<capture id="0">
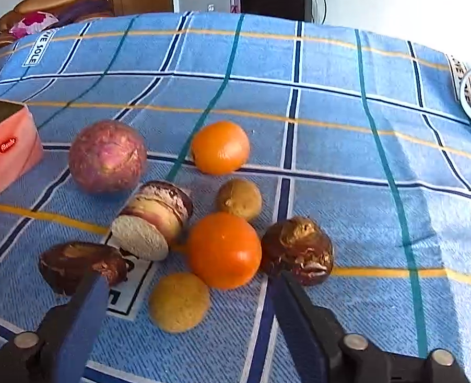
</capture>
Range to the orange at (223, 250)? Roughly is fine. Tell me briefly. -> The orange at (223, 250) sits about 14 cm away.
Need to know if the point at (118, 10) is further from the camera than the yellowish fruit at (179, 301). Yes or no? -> Yes.
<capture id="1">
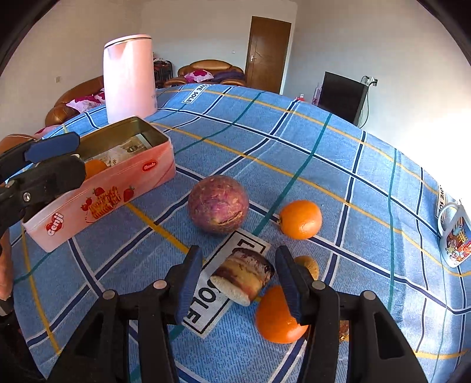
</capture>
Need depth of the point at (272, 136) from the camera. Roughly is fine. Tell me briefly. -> Looks like 30 cm.
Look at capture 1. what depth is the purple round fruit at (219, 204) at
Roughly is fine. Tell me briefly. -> 13 cm.
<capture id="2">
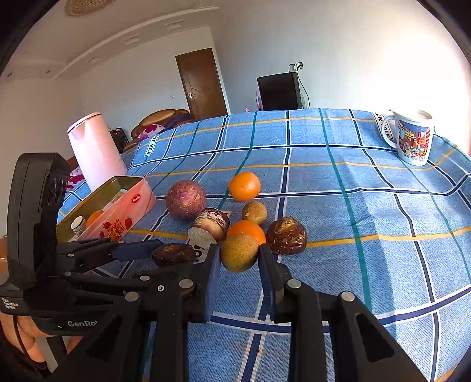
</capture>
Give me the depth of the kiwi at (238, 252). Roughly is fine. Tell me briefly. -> 11 cm from the camera.
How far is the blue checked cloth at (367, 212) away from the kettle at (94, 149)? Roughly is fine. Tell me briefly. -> Close to 58 cm.
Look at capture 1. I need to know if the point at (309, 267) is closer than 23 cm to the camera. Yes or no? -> Yes.
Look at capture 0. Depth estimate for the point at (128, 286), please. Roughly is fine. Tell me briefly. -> The depth is 15 cm.
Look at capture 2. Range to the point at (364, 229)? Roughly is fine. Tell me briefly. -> It's about 14 cm away.
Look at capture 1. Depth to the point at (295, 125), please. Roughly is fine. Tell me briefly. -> Close to 30 cm.
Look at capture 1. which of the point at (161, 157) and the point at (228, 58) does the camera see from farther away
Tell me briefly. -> It would be the point at (228, 58).
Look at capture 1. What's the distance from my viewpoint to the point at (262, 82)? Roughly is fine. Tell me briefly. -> I'd say 356 cm.
